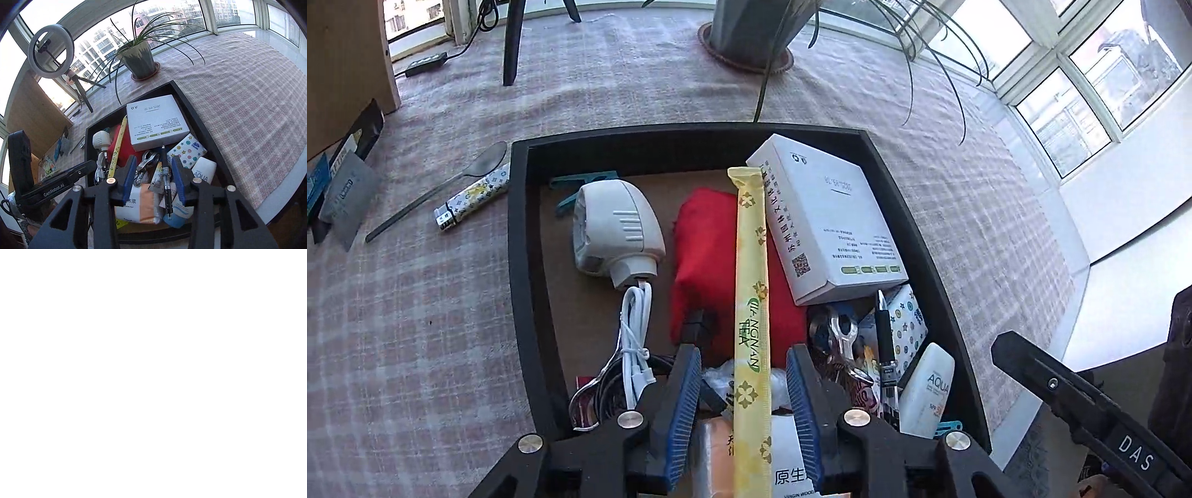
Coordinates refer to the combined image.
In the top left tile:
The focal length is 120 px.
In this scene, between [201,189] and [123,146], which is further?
[123,146]

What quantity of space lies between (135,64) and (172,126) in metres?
0.284

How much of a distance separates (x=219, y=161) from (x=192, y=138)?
0.236 feet

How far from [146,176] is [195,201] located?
16.5 centimetres

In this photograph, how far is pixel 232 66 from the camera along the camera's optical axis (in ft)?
1.043

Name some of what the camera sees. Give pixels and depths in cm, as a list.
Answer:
- sachet [117,149]: 25.3 cm
- black pen [166,176]: 18.8 cm
- tray [193,115]: 23.4 cm

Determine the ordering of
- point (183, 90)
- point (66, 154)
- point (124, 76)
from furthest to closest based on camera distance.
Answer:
point (124, 76) → point (66, 154) → point (183, 90)

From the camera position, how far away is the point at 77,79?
1.323ft

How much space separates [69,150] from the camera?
1.392ft

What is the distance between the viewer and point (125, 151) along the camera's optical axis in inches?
10.06

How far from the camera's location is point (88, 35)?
0.428m

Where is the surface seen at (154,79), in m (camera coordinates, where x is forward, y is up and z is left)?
(0.421, 0.182, 0.000)

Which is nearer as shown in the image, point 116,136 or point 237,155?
point 237,155

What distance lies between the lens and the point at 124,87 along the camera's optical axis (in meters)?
0.469

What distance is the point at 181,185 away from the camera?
0.076m

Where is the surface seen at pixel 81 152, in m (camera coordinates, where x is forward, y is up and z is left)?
(0.385, -0.096, 0.279)

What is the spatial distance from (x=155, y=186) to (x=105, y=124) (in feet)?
0.841

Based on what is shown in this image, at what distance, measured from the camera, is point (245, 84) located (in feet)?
0.870
